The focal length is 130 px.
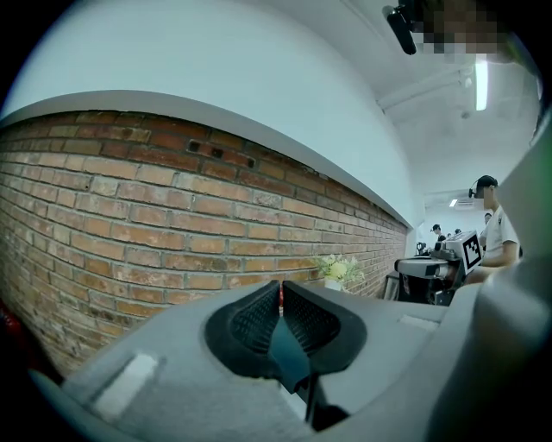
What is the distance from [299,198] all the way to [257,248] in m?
0.26

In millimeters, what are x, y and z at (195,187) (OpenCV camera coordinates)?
(-244, -90, 343)

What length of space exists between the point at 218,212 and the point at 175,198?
13.4cm

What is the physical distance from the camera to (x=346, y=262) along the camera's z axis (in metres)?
0.46

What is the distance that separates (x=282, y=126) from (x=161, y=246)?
1.597ft

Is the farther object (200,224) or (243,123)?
(200,224)

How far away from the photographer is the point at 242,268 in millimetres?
409

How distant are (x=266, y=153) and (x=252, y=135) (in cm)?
11.3

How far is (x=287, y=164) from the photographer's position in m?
0.51

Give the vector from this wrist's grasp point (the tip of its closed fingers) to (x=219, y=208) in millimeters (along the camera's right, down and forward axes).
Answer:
(-187, -83, 270)

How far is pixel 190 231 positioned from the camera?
33.4cm

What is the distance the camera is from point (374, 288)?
1.01m

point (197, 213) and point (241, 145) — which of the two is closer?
point (197, 213)

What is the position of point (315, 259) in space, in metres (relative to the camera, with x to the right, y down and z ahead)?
(0.173, 0.192, 0.576)

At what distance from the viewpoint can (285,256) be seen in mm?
495

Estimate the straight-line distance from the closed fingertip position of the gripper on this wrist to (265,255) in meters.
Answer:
0.35

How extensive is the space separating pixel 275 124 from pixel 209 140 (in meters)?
0.22

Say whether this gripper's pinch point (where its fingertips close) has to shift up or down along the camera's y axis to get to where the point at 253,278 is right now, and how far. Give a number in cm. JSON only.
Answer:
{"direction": "down", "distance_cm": 15.6}

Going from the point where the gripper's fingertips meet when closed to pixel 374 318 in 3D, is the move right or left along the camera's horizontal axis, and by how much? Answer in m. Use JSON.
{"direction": "right", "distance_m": 0.034}

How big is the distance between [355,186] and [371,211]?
452mm

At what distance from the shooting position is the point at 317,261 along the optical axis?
532 millimetres

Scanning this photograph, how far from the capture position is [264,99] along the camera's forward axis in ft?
1.00

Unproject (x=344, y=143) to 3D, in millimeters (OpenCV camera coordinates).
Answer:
(298, -333, 500)

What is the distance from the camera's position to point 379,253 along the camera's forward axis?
103.7cm

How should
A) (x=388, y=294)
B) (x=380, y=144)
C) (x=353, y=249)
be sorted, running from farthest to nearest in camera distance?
(x=388, y=294), (x=380, y=144), (x=353, y=249)

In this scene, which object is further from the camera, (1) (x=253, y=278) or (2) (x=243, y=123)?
(1) (x=253, y=278)

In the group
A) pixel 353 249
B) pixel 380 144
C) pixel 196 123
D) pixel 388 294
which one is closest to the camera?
pixel 196 123
